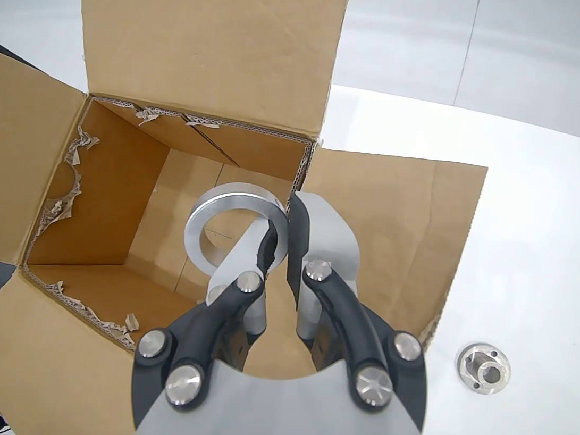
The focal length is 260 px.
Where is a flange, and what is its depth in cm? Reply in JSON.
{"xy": [483, 362], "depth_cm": 28.6}
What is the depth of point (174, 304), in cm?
35.4
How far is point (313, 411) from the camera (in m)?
0.053
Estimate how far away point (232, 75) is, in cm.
24.5
